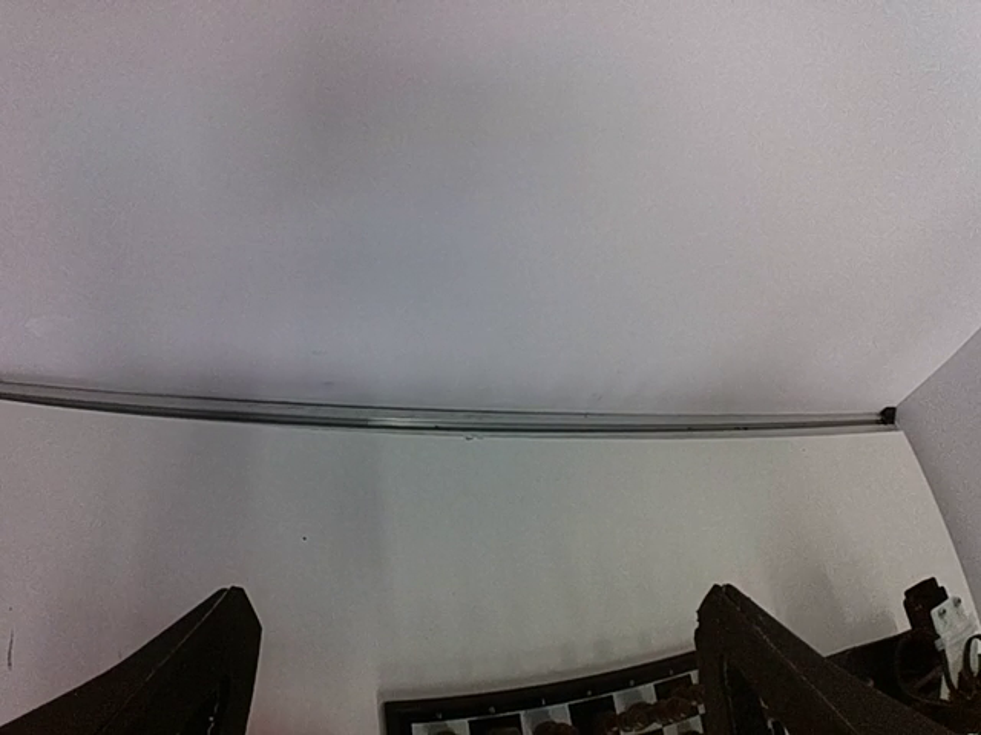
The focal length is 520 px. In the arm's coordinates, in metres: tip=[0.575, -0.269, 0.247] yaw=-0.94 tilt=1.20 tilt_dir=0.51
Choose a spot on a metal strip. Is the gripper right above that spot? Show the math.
Metal strip: pixel (138, 405)
Going straight down, the gripper lands at: (363, 700)
Error right in the image ~ -0.202 m
Error up in the image ~ 0.183 m
Image right, in the arm's axes = (cos(yaw), sin(yaw)) = (cos(-0.94), sin(-0.94)) = (0.590, -0.808)
Image up, in the arm's axes = (-sin(yaw), cos(yaw)) = (0.808, 0.590)
Move = error right * image right + error up * image up = -0.202 * (0.590, -0.808) + 0.183 * (0.808, 0.590) = (0.029, 0.271) m
New position = tip + move = (0.575, -0.269) + (0.029, 0.271) = (0.604, 0.002) m
Length of the move = sqrt(0.029**2 + 0.271**2) = 0.273 m
Lined up (within 0.02 m)? 0.273 >= 0.02, so no
